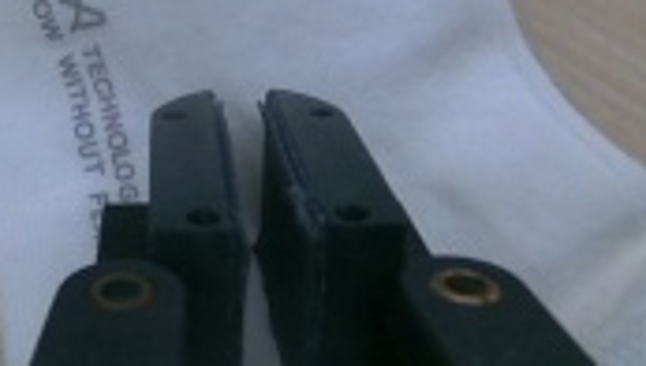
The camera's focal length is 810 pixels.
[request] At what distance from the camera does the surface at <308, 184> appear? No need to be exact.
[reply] roughly 81 millimetres
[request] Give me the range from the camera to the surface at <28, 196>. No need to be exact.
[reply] roughly 96 millimetres
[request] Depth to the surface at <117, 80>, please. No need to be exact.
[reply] roughly 107 millimetres
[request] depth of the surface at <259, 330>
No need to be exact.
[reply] roughly 92 millimetres
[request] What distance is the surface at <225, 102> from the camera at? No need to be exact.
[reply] roughly 106 millimetres
